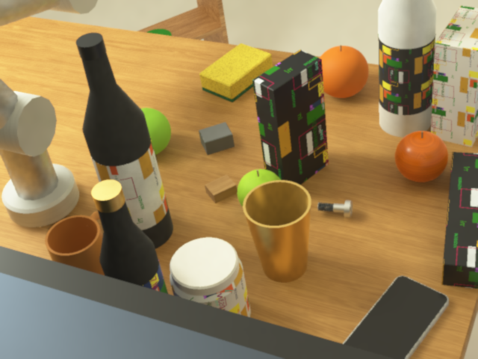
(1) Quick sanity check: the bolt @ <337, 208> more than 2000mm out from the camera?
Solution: No.
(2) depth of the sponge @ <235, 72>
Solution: Roughly 1250mm.
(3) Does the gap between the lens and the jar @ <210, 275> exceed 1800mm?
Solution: No.
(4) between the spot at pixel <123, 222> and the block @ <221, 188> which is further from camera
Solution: The block @ <221, 188>.
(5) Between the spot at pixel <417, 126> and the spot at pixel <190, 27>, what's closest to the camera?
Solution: The spot at pixel <417, 126>.
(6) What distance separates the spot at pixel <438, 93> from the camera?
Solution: Roughly 1064mm.
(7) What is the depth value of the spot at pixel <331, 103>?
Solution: Roughly 1212mm.
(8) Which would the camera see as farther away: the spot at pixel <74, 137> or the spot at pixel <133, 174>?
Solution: The spot at pixel <74, 137>.
